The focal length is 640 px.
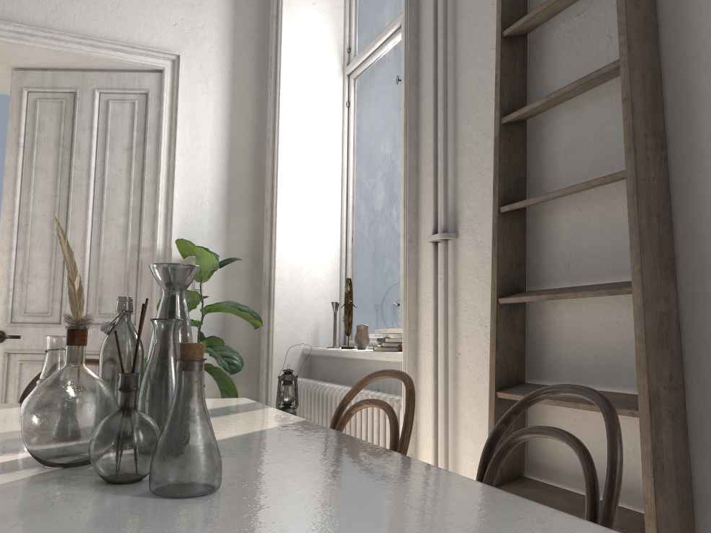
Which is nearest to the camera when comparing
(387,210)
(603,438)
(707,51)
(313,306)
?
(707,51)

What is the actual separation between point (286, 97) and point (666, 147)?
324cm

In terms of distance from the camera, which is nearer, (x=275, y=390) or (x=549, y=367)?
(x=549, y=367)

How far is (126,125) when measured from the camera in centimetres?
434

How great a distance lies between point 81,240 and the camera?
13.9 feet

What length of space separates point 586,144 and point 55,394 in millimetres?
1347

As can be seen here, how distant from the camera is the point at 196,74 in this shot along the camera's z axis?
445 centimetres

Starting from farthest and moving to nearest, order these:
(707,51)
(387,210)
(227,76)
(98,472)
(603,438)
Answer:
(227,76)
(387,210)
(603,438)
(707,51)
(98,472)

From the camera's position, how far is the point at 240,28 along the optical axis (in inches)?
182

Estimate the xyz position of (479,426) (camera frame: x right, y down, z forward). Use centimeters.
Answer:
(39, 50, 200)

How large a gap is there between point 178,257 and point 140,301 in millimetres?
379

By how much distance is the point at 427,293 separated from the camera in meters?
2.34

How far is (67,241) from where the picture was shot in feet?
3.92

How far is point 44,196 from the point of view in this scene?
4.28 m

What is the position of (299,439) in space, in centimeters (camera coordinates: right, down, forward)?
(-12, 38, 140)

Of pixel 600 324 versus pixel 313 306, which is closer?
pixel 600 324

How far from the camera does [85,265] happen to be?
421 cm

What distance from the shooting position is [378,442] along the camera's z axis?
113 inches

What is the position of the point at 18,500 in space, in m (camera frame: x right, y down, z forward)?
(-0.45, 0.31, 0.85)

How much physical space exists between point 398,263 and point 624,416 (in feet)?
7.38

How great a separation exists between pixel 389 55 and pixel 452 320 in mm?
2311

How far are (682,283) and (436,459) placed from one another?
1.09 meters

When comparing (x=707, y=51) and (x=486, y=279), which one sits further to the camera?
(x=486, y=279)
